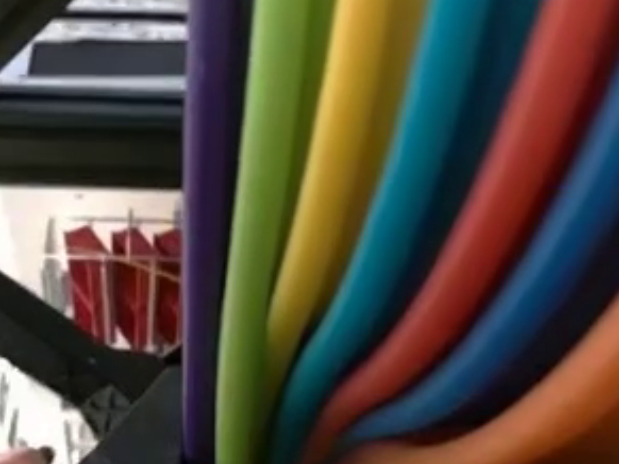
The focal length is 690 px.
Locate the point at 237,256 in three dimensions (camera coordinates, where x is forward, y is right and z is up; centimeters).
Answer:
(6.8, -0.7, -0.2)

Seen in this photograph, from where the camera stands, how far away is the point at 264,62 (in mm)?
61

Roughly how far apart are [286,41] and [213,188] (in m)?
0.016

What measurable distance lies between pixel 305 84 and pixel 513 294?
0.087 feet

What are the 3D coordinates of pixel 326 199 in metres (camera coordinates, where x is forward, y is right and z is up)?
(0.066, 0.001, 0.003)

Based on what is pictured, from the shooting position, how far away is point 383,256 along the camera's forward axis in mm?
67

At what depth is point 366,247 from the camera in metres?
0.067

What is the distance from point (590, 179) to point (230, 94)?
31 mm

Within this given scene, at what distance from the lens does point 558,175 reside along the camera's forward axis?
0.061m

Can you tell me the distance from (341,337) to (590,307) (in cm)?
2.2

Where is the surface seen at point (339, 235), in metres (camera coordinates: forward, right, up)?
(0.068, 0.003, 0.000)

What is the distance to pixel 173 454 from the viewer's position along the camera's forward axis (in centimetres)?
7.2

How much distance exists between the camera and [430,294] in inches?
2.63

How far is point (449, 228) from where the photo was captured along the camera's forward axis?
66 mm

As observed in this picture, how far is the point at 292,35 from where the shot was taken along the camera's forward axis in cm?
6.0

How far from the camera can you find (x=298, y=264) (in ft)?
0.225
